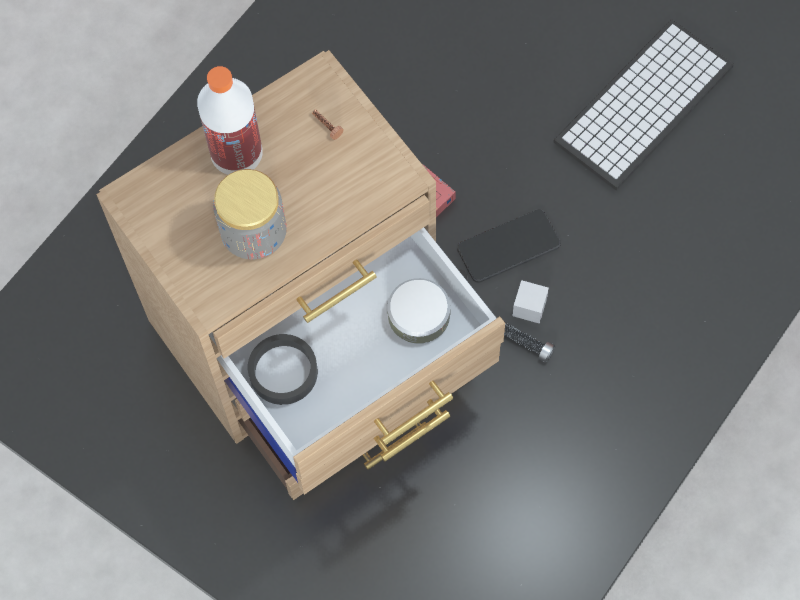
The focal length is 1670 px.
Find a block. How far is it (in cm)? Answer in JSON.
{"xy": [530, 301], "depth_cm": 254.0}
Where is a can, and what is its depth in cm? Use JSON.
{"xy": [418, 310], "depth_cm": 225.4}
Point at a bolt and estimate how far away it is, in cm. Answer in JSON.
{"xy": [334, 130], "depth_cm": 219.1}
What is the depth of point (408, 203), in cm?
218.2
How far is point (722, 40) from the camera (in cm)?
276.1
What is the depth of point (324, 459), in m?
2.19
